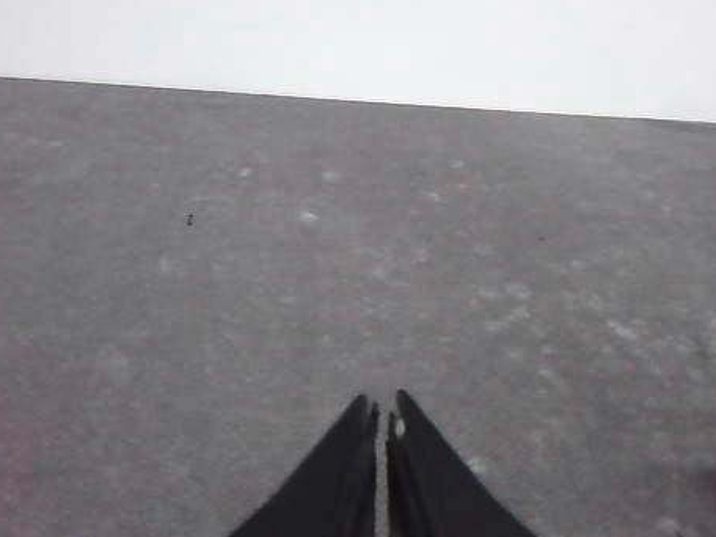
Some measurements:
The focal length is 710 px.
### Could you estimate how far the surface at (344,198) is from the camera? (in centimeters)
It's about 52.0 cm away.

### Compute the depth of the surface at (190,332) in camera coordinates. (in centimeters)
The camera is 36.6 cm from the surface at (190,332).

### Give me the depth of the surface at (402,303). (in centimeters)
The surface at (402,303) sits about 40.4 cm away.

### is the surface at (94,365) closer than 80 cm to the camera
yes

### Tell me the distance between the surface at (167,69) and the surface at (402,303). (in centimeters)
Best guess: 41.4 cm.

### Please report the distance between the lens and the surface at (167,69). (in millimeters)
The camera is 691 mm from the surface at (167,69).

